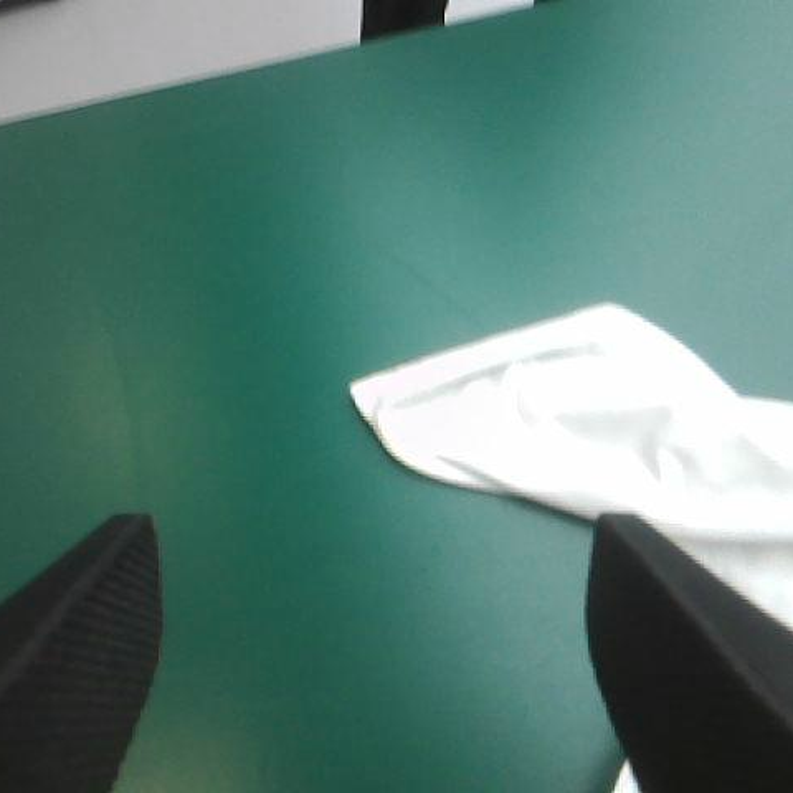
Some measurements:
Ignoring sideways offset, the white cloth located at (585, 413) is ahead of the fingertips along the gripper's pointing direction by 0.325 m.
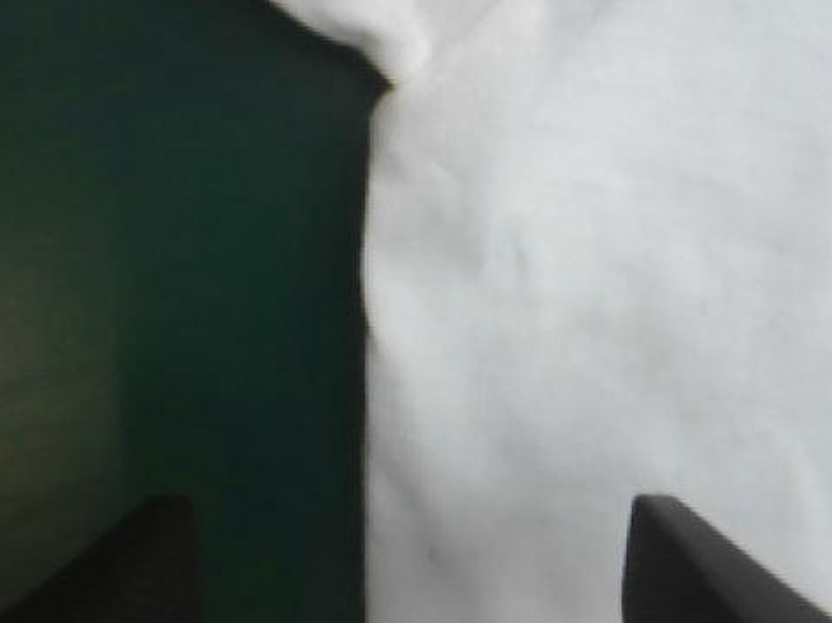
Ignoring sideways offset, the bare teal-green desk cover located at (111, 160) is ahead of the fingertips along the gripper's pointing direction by 0.034 m.
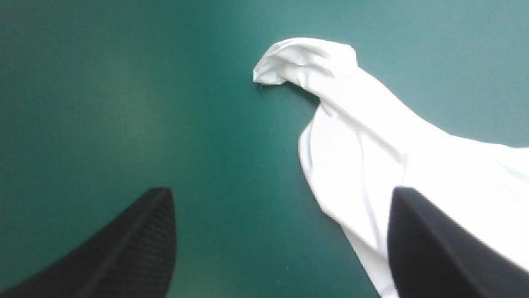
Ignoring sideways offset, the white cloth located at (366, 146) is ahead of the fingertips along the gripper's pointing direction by 0.259 m.
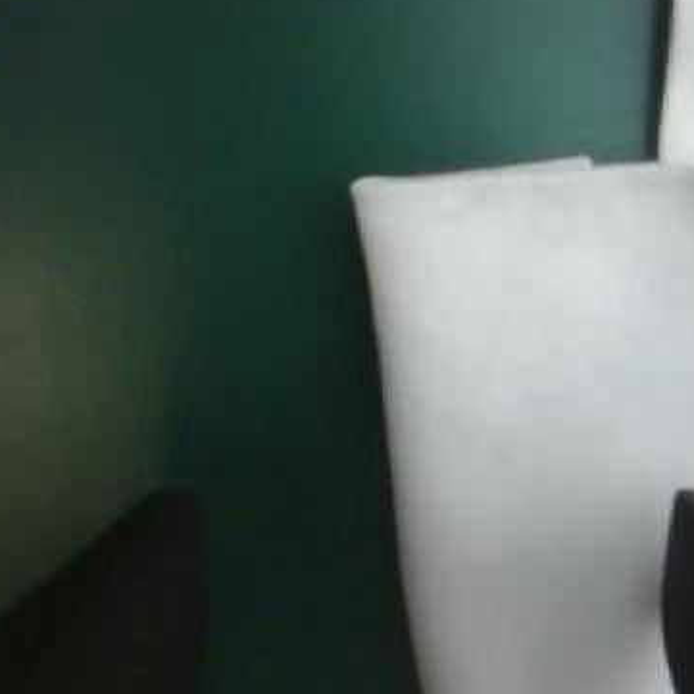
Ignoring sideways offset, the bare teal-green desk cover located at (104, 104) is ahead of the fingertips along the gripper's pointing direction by 0.040 m.
